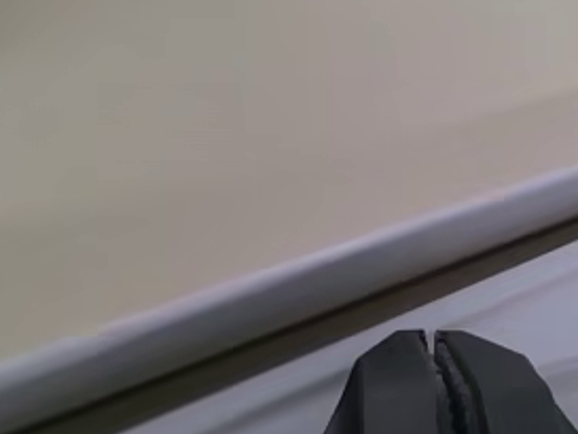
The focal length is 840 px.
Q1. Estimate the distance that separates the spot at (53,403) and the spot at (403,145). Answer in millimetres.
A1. roughly 64 millimetres

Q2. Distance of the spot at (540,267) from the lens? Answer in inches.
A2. Depth: 4.4 inches.

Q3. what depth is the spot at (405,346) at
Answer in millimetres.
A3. I'd estimate 87 millimetres.

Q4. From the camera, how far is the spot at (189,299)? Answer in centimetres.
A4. Estimated at 9.2 centimetres.

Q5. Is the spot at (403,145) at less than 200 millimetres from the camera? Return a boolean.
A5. True

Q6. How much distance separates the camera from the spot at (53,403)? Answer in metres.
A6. Looks like 0.087 metres.

